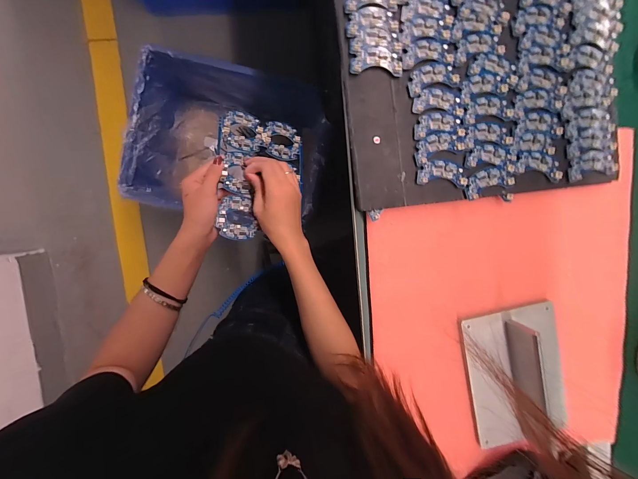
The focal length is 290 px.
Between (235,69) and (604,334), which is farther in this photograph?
(235,69)

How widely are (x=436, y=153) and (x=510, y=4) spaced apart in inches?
8.31

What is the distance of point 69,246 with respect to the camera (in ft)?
3.572

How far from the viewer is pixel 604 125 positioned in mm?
388

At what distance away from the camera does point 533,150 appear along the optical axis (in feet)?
1.274

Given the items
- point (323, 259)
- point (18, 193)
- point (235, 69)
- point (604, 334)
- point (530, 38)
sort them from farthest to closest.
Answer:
1. point (18, 193)
2. point (235, 69)
3. point (323, 259)
4. point (604, 334)
5. point (530, 38)

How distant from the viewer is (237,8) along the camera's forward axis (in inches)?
36.15

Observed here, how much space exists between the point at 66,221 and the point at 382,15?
1.261 m

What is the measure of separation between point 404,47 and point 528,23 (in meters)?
0.166

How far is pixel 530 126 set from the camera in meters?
0.385

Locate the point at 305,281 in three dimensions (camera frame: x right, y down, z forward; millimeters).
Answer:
(-20, 61, 428)

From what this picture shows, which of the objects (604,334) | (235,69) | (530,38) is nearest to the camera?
(530,38)

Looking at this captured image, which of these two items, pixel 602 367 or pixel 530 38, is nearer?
pixel 530 38

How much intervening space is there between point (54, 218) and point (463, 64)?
4.481ft

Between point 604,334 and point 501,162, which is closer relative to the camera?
point 501,162

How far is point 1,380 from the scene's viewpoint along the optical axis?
2.781ft

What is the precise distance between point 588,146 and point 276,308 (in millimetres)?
538

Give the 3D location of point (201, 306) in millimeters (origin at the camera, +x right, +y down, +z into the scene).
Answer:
(-431, 246, 1080)

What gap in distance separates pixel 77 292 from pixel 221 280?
0.539 metres

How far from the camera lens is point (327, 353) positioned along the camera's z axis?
16.48 inches

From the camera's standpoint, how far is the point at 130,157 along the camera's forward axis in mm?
788

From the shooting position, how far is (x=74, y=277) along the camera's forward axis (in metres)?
1.092

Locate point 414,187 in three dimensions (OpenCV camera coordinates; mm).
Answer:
(126, -69, 390)
